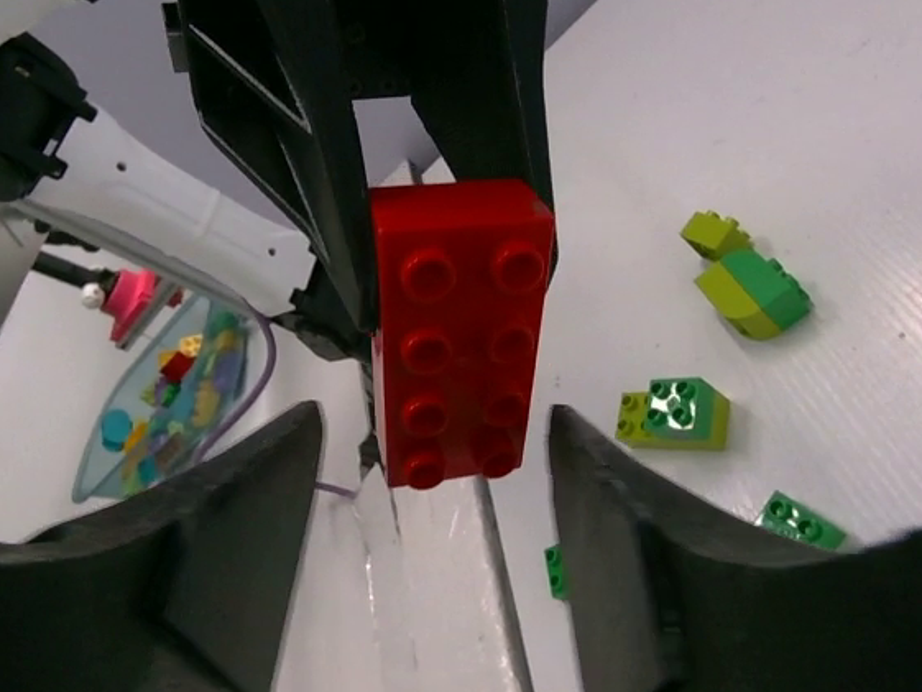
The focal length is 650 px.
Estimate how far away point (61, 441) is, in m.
1.420
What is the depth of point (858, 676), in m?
0.039
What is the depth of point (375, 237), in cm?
11.3
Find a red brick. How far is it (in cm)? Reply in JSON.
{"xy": [461, 329], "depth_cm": 11.9}
